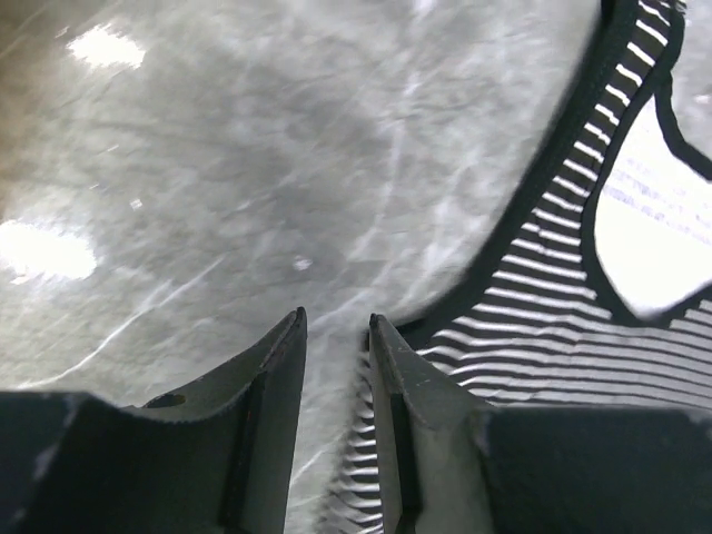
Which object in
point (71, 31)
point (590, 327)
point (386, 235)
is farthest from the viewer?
point (590, 327)

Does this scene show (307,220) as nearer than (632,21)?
Yes

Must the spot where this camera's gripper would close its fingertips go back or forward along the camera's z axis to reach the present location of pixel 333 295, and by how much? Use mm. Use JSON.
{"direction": "forward", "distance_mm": 53}

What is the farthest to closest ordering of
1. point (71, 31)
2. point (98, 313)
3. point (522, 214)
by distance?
1. point (522, 214)
2. point (98, 313)
3. point (71, 31)

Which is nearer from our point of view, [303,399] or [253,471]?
[253,471]

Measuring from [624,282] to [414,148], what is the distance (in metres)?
0.185

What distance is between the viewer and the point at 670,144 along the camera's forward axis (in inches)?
9.93

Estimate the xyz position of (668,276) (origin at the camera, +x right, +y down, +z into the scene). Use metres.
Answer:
(0.217, 0.005, 0.297)

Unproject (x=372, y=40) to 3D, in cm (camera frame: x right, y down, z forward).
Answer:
(0.7, -8.9, 16.9)

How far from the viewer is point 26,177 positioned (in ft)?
0.468

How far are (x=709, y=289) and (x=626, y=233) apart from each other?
120 millimetres

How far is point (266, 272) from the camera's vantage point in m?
0.186

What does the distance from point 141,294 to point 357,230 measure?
9.3cm

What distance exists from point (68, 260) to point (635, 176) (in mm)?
288

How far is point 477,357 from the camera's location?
9.99 inches

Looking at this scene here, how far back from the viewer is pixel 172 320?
0.178m

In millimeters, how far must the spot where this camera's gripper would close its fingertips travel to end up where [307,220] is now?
54

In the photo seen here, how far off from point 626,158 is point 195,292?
0.785ft

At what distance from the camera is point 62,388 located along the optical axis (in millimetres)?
171

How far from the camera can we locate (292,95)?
0.165 metres

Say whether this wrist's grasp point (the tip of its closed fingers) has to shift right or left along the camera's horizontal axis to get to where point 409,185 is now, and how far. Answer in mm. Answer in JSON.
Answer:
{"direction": "right", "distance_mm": 31}

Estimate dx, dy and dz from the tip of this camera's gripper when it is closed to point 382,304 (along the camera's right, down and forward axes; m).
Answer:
(0.019, -0.001, 0.065)

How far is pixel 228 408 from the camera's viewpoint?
0.222 ft

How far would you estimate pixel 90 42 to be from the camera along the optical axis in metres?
0.137

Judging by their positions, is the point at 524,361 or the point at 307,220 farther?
the point at 524,361

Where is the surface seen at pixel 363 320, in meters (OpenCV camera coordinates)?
(0.004, 0.025, 0.214)

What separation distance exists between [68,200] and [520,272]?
0.214 m
